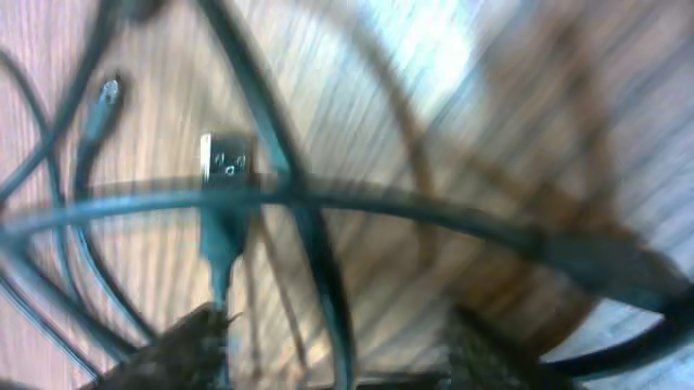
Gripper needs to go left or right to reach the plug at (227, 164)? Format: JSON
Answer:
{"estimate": "left"}
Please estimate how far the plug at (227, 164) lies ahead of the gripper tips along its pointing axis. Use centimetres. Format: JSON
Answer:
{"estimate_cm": 3.2}
